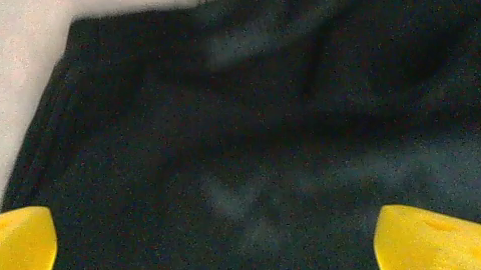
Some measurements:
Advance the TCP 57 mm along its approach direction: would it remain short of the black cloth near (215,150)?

Yes

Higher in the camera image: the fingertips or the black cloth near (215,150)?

The black cloth near (215,150)

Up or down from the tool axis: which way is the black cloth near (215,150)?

down

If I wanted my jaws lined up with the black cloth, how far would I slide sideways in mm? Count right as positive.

2

